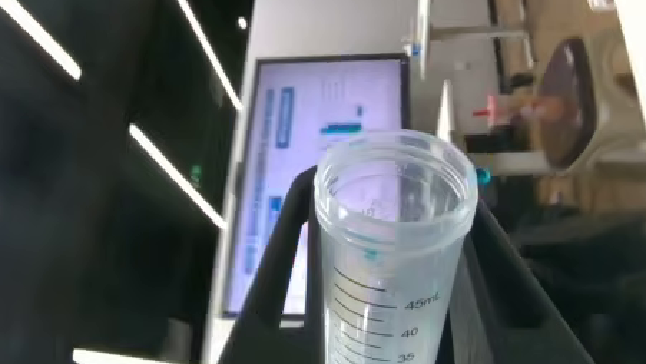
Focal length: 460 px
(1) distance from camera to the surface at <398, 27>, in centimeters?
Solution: Its depth is about 369.7 cm.
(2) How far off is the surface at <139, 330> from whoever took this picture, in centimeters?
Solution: I'd say 413.6 cm.
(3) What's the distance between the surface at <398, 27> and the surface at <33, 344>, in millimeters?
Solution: Around 3612 mm, point to point.
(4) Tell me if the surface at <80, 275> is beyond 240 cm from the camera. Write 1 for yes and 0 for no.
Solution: 1
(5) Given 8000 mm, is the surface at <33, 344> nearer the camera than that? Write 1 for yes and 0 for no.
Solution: 1
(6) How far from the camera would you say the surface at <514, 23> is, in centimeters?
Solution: Roughly 323.3 cm from the viewpoint.
